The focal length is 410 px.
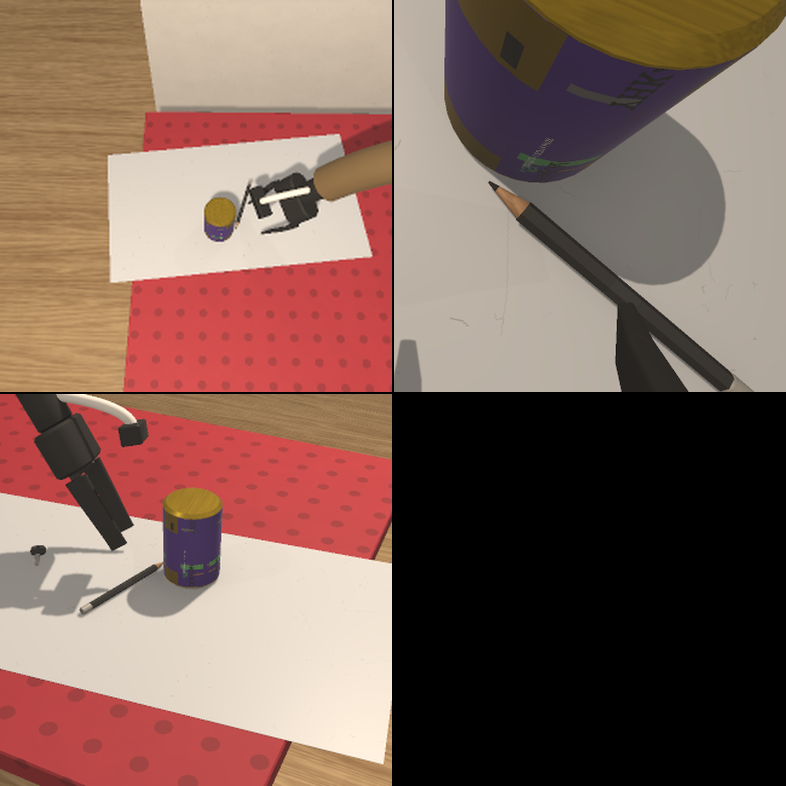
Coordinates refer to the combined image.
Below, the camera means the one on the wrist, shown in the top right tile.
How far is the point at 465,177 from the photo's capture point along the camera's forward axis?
162mm

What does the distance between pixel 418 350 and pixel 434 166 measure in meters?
0.07

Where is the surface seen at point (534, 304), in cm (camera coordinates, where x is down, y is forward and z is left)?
(4.3, 16.3, 2.2)

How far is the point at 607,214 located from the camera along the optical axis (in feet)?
0.59

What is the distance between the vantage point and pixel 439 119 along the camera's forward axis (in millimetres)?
163

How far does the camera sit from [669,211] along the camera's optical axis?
19.1 cm

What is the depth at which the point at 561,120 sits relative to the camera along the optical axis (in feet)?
0.33

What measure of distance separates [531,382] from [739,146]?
147 millimetres

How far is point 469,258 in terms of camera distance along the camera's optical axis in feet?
0.52

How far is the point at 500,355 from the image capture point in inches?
6.12

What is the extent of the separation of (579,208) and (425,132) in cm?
7.0

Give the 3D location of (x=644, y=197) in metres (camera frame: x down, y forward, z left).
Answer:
(0.001, 0.188, -0.025)

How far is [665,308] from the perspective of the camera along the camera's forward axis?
0.18 metres

